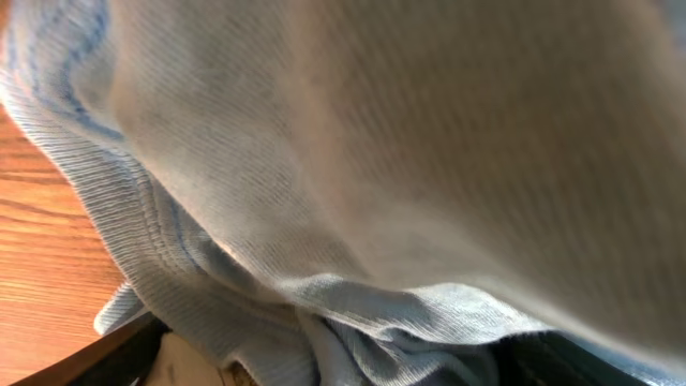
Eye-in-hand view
Query: Give an estimate of the distance between the point at [344, 288] and the point at [112, 114]. (Unit: meters) Round it. Reply in plain English.
Result: The Euclidean distance from the point at [344, 288] to the point at [112, 114] measures 0.06 m.
Query: Distance of the point at [112, 114] from the lens? (Unit: meters) Round it. Reply in plain English.
Result: Along the camera's viewing axis, the point at [112, 114] is 0.07 m out.
Query: How far does the camera sit from the point at [116, 353]? (Unit: meters) Round it. Reply in plain English.
Result: Relative to the camera, the point at [116, 353] sits at a depth of 0.06 m.
Query: Could you estimate how far the point at [345, 362] is from the camera? (Unit: meters) Round it. Reply in plain English.
Result: The point at [345, 362] is at a depth of 0.08 m.
